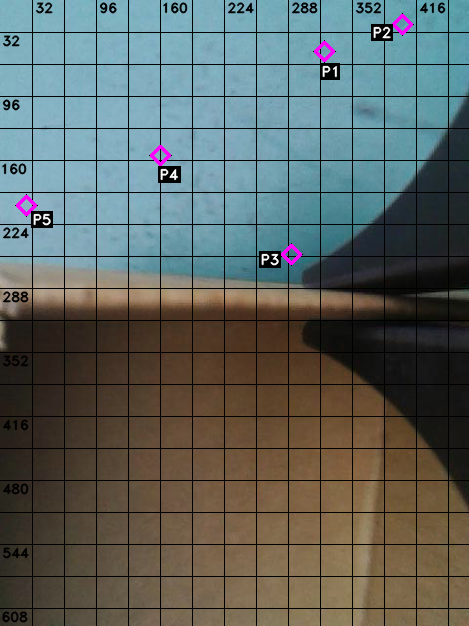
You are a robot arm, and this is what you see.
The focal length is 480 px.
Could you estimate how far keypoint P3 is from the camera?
8.9 inches

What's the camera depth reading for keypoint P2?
8.4 inches

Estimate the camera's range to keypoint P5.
9.3 inches

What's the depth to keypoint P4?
9.0 inches

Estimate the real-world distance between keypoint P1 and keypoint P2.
1.4 inches

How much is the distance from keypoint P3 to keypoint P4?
3.1 inches

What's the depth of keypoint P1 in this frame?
8.6 inches

